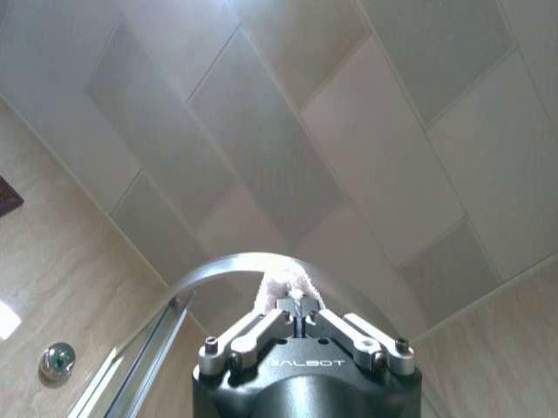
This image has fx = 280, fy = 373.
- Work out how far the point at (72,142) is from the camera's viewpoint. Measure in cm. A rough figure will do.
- approx. 110 cm
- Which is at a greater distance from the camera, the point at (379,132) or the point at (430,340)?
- the point at (430,340)
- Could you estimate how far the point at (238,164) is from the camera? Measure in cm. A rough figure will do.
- approx. 98 cm
